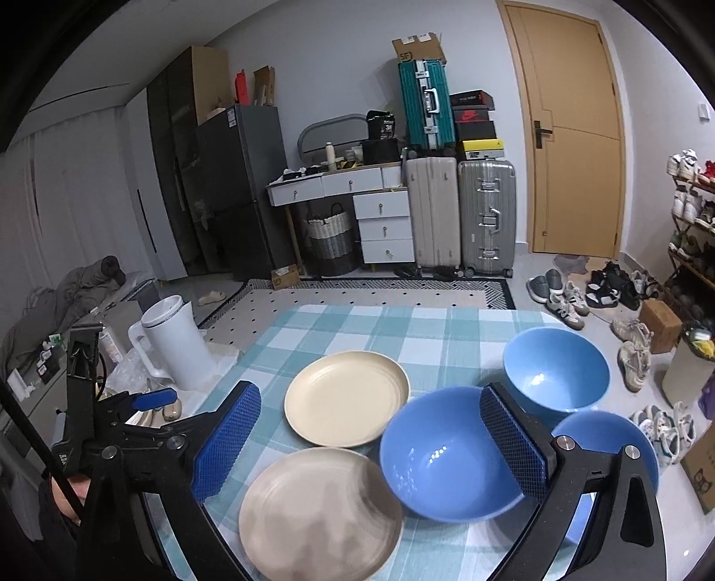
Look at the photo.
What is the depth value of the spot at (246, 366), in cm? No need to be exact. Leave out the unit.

58

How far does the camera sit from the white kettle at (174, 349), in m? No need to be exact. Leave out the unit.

0.60

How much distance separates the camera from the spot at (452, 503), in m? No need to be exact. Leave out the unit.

0.27

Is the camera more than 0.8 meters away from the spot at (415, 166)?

yes

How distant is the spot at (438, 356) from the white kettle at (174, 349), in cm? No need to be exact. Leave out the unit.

67

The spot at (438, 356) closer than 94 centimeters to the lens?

yes

